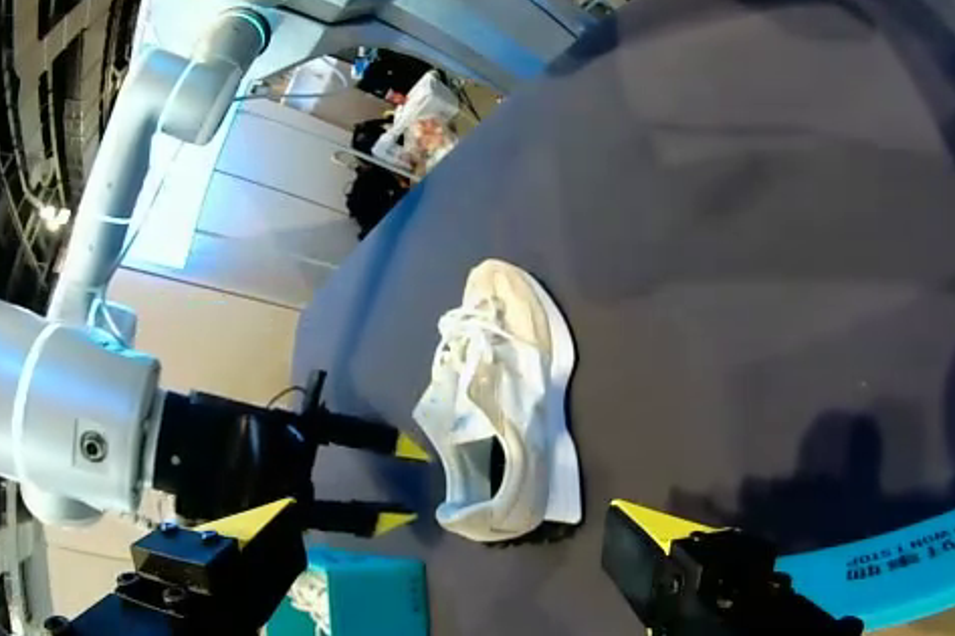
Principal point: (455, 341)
1. Give three numbers, x, y, z, in mm: the position of the shoe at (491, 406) relative to the camera, with axes x right, y down, z forward.
(30, 47, 338)
